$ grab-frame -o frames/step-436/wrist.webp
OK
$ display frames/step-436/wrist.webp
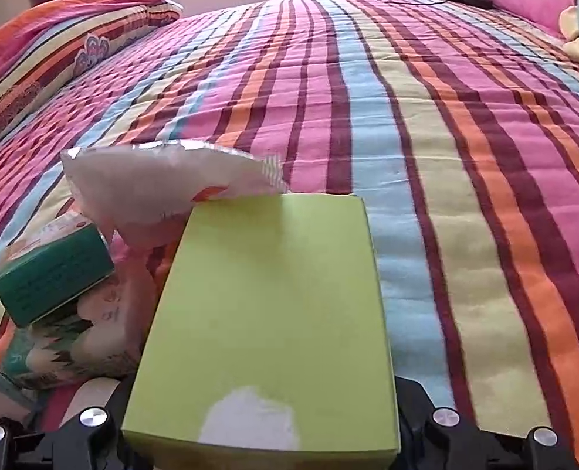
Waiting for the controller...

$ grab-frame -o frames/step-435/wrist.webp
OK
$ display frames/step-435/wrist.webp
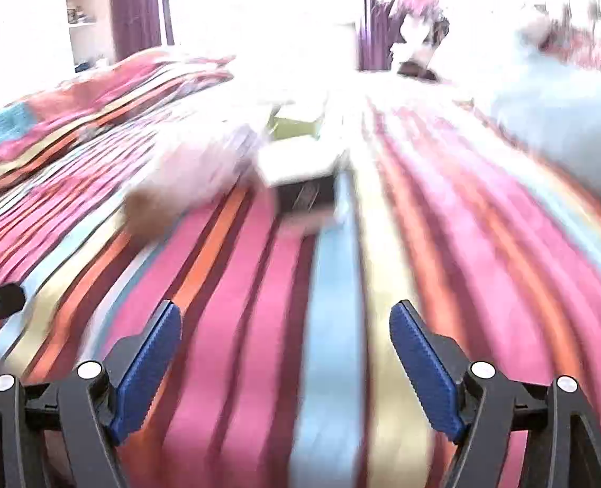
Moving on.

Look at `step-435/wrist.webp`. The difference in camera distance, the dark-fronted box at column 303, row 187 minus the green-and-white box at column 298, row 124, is -6.0 inches.
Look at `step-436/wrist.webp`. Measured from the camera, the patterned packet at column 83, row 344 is 4.7 inches away.
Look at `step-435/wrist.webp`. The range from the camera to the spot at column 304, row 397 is 6.3 inches.
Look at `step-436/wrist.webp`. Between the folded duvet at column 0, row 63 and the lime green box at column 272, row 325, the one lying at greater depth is the folded duvet.
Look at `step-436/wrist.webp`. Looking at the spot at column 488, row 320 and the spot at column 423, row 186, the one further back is the spot at column 423, row 186.
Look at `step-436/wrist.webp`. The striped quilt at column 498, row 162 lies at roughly 8.0 inches from the camera.
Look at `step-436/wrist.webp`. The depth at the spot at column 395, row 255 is 6.4 inches.
